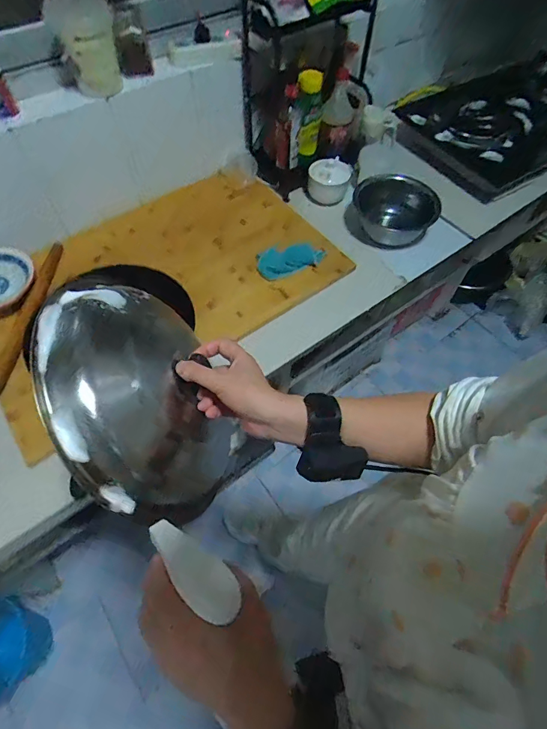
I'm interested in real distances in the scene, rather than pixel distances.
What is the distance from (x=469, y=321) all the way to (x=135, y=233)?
1.442 metres

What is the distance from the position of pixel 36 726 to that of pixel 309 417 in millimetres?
1344

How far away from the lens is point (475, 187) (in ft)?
3.555

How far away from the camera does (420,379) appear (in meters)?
1.720

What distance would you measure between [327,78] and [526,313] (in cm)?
128.9

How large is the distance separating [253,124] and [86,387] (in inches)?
36.13

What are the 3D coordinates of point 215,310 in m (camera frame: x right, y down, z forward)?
(-0.128, -0.119, 0.866)

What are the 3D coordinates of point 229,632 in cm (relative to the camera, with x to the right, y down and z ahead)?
(-3.2, 19.4, 29.1)

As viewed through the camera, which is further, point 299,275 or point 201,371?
point 299,275

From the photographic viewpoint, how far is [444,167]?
1.130 m

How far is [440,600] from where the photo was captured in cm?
23.6

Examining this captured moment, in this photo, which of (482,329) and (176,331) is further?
(482,329)

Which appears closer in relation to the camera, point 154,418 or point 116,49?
point 154,418

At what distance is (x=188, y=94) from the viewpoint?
3.068 ft

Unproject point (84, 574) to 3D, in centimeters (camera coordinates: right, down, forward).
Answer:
(-56.7, 63.3, 120.9)

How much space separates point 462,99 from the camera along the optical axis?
4.153 ft

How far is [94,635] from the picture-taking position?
1.172 meters

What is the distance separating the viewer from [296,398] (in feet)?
1.387

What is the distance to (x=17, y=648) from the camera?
108.3cm

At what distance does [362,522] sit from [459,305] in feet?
4.749

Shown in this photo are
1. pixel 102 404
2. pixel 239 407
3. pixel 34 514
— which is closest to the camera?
pixel 102 404

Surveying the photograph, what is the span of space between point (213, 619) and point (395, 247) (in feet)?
3.010

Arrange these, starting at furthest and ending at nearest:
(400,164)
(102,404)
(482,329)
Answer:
(482,329) > (400,164) > (102,404)
